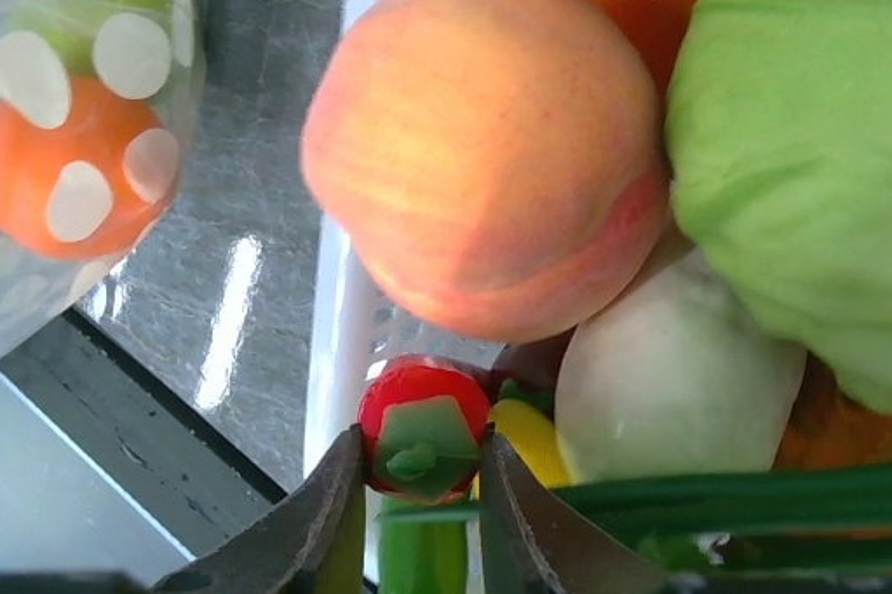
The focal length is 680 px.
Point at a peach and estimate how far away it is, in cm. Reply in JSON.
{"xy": [481, 135], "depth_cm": 11.9}
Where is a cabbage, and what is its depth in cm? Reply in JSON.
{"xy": [830, 126], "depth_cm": 9.3}
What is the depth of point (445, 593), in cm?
20.6
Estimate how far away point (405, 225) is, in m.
0.131
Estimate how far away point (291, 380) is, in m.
0.390
